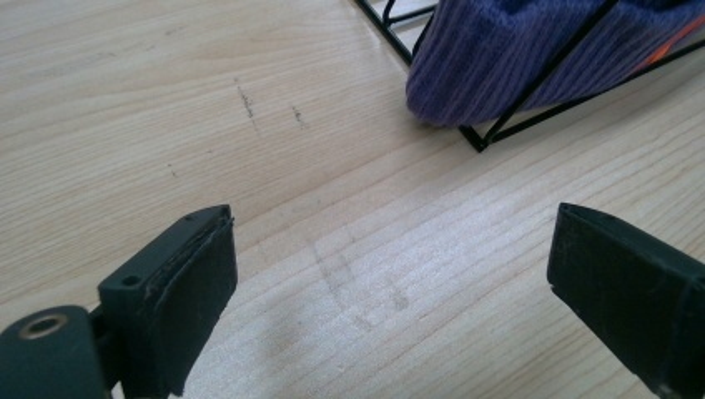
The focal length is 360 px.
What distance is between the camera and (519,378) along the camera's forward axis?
125 mm

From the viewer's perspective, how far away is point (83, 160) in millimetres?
169

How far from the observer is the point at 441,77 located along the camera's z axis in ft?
0.446

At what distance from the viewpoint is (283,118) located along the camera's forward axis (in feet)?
0.590

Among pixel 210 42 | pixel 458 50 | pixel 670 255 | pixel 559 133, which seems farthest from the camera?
pixel 210 42

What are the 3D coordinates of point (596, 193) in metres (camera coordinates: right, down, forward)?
(0.108, -0.003, 0.159)

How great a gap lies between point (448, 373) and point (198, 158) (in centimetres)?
14.0

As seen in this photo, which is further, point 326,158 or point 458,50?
point 326,158

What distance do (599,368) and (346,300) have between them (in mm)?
93

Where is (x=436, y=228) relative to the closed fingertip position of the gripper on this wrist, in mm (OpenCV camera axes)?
(26, 5, 39)

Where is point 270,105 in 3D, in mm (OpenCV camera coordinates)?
(-42, -48, 183)

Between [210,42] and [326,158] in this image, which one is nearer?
[326,158]

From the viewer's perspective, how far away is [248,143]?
173 millimetres

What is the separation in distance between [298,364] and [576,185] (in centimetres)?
14.0

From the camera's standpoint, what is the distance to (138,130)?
177mm

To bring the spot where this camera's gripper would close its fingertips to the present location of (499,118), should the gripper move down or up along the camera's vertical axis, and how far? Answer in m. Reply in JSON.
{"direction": "up", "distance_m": 0.043}

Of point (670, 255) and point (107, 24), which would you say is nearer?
point (670, 255)

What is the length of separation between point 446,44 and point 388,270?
0.087 meters

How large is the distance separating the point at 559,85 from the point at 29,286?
9.28 inches

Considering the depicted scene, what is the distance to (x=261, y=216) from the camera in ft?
0.511

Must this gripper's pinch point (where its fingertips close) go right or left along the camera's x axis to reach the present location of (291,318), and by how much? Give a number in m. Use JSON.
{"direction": "left", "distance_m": 0.033}

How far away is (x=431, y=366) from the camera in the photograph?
128 mm

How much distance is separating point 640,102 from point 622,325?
162 millimetres

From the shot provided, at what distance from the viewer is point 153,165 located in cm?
16.8

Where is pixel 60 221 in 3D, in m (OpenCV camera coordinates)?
(-0.127, 0.010, 0.155)

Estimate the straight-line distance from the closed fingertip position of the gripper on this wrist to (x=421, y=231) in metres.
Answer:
0.043

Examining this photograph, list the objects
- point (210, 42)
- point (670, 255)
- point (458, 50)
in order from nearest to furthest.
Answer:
point (670, 255), point (458, 50), point (210, 42)
